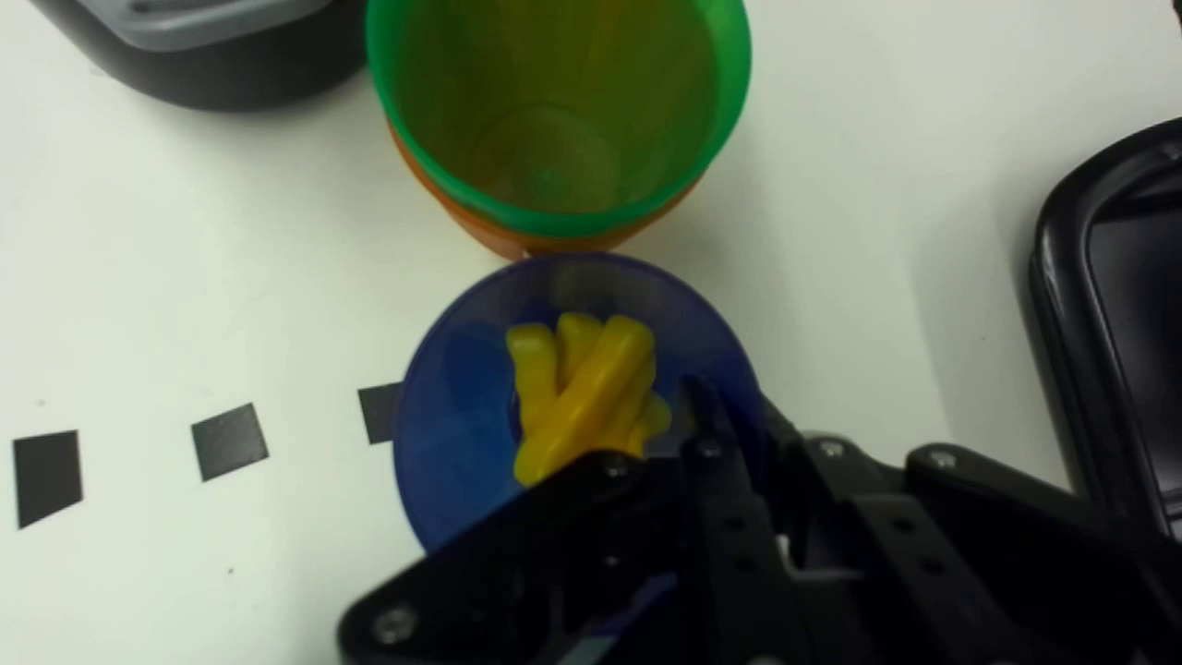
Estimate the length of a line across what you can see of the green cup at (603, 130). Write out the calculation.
Actual span: about 6.8 cm
Endpoints: (390, 130), (731, 130)
Span in the image = 731 - 390 = 341 px
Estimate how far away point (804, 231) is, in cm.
23.3
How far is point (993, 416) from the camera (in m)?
0.23
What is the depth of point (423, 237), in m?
0.22
